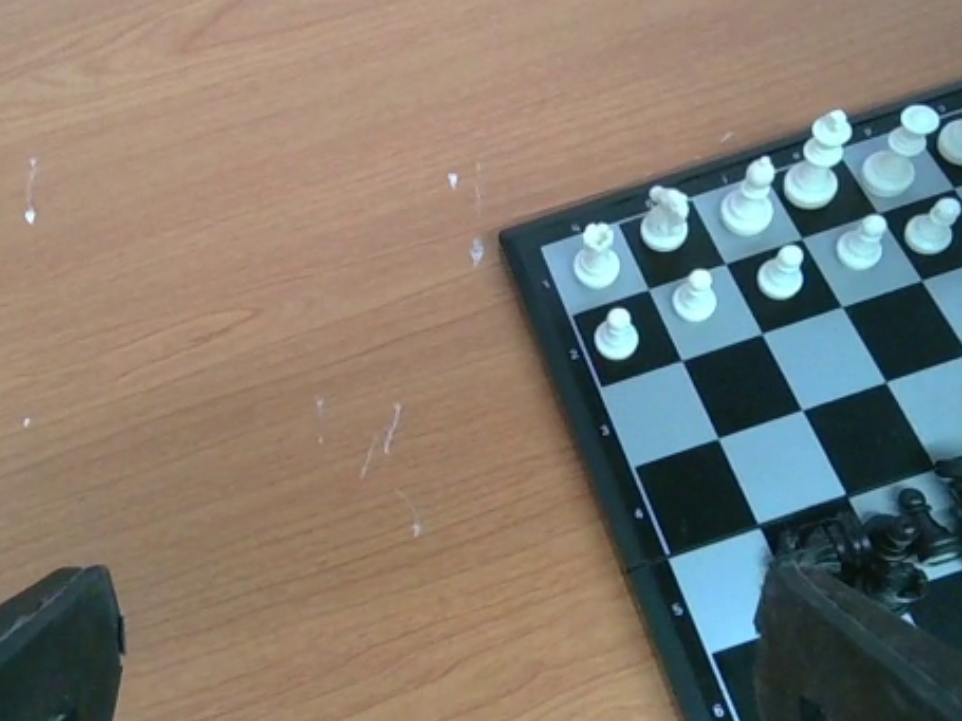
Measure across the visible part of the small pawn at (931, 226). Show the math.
Actual span ≈ 2.3 cm
Opposite edges: (918, 253), (946, 198)
Apparent span = sqrt((946 - 918)^2 + (253 - 198)^2) = 62 px
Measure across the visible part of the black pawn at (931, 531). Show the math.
Actual span ≈ 2.4 cm
Opposite edges: (917, 489), (941, 561)
Apparent span = sqrt((941 - 917)^2 + (561 - 489)^2) = 76 px
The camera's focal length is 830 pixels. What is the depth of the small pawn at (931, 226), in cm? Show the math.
Depth = focal length * actual span / apparent span = 830 * 2.3 / 62 = 30.8 cm
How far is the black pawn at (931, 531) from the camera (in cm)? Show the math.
Depth = focal length * actual span / apparent span = 830 * 2.4 / 76 = 26.2 cm
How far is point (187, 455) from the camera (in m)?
0.33
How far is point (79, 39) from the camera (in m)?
0.45
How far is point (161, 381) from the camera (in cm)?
34.8
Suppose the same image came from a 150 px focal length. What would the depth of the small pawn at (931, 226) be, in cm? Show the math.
Depth = focal length * actual span / apparent span = 150 * 2.3 / 62 = 5.6 cm
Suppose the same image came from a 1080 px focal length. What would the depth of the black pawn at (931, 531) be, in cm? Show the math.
Depth = focal length * actual span / apparent span = 1080 * 2.4 / 76 = 34.1 cm
